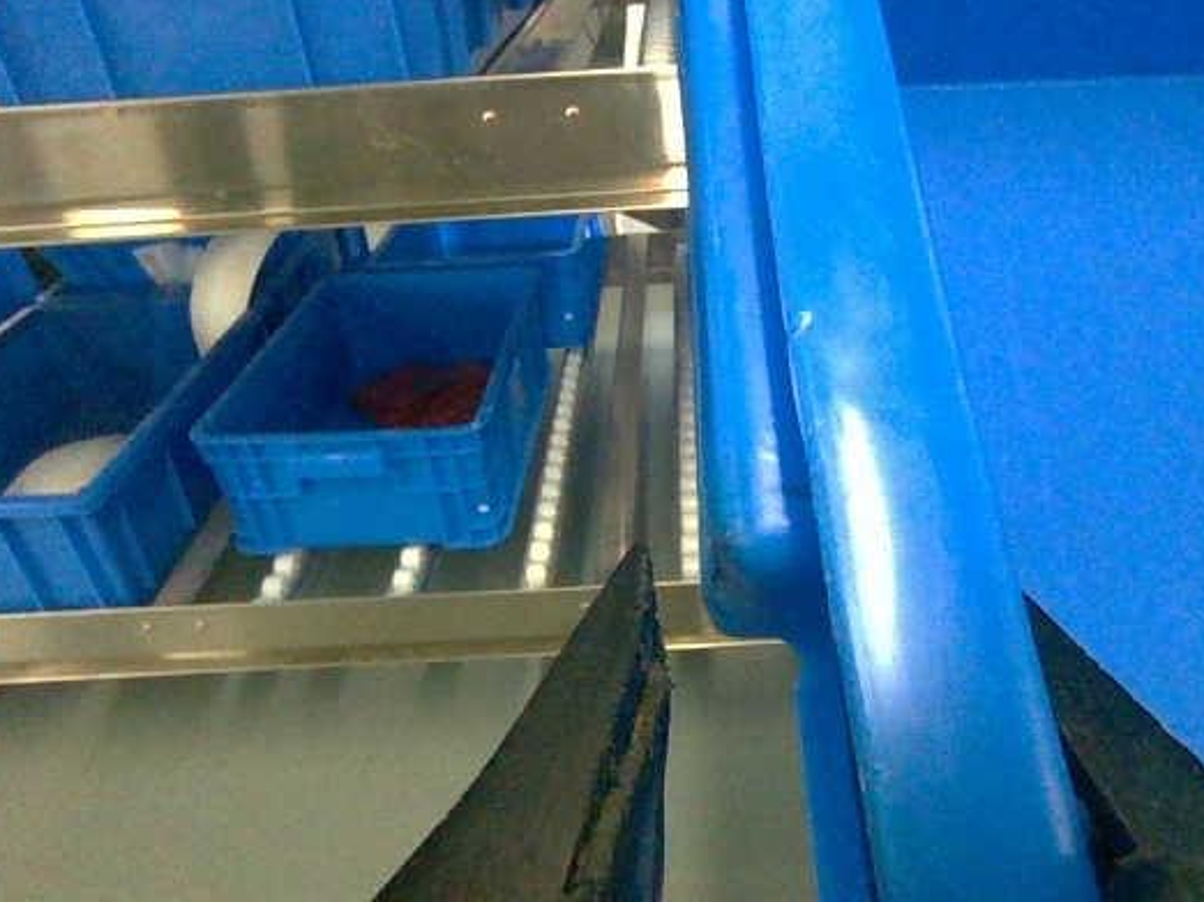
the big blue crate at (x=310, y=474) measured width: 399 millimeters.
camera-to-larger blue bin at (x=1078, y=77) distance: 316 millimeters.
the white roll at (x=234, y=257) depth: 1260 millimeters.
